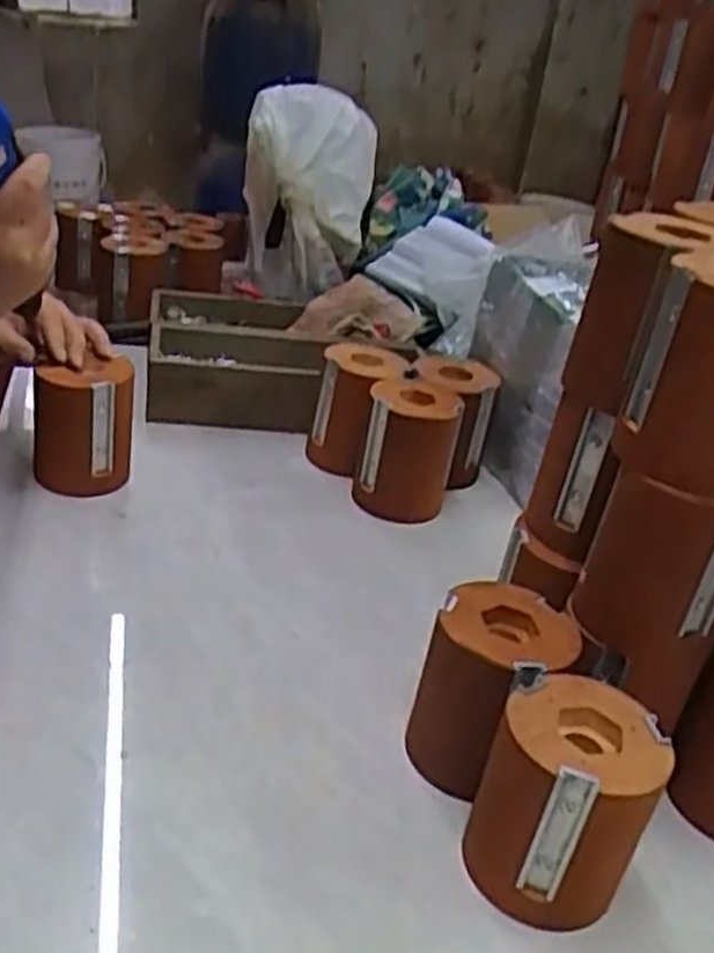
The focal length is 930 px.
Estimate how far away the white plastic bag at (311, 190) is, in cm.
102.4
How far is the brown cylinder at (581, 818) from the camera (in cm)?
46.7
